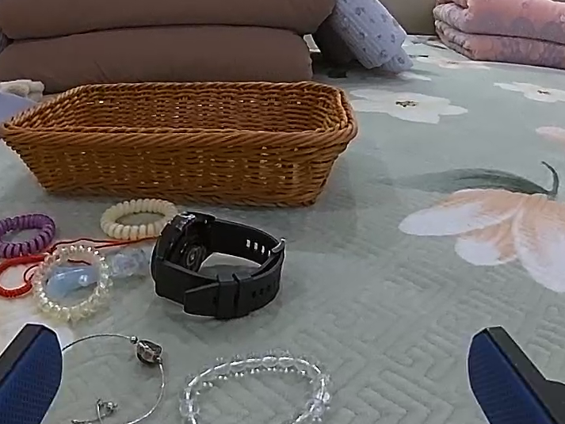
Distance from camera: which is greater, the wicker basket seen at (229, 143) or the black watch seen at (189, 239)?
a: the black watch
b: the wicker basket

b: the wicker basket

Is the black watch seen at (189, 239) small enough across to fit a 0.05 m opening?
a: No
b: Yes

a: No

